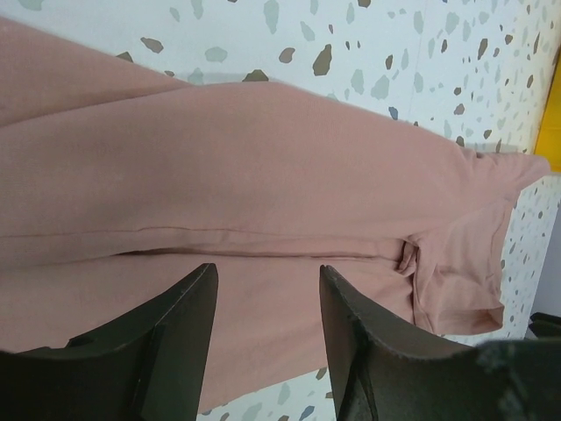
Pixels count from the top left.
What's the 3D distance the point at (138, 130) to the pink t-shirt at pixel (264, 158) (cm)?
7.9

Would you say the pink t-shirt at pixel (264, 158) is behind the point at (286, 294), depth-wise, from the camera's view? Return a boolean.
False

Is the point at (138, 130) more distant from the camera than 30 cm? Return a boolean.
False

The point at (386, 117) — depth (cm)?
28.8

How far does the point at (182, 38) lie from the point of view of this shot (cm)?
18.6

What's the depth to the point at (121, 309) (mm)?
193

